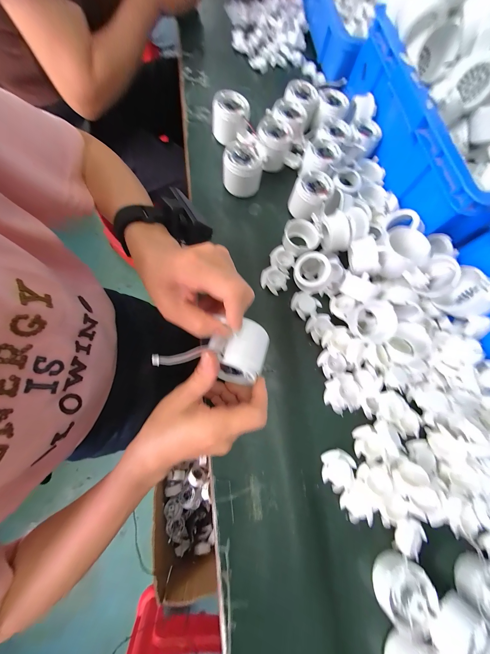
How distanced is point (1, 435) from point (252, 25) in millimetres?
833

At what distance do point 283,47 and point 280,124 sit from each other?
0.299 meters

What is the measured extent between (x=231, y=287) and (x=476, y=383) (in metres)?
0.360

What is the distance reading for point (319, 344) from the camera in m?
0.314

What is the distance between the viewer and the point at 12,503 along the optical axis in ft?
0.668

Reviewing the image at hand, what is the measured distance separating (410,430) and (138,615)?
3.585ft

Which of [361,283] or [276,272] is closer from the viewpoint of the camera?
[361,283]

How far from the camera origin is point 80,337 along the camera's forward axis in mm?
246

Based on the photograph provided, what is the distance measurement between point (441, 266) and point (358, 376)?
19.6 cm

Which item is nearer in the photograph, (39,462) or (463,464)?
(39,462)

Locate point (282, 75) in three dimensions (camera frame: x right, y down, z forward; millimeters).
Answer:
(80, -546, 480)

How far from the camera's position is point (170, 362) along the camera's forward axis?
0.555ft

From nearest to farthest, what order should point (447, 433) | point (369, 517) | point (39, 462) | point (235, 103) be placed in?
point (39, 462)
point (369, 517)
point (447, 433)
point (235, 103)

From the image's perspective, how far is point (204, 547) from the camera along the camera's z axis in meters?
0.704

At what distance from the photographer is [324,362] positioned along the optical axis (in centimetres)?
30.2

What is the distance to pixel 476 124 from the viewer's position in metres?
0.339

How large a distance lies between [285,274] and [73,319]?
271mm

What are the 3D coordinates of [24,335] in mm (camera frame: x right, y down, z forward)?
(-195, 8, 195)

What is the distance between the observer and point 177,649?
0.605m

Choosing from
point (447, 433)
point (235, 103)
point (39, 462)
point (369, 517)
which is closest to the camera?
point (39, 462)

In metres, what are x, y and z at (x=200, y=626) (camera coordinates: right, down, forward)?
(-0.128, 0.863, 0.638)

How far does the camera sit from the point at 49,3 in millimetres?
344

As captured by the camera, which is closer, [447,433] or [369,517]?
[369,517]
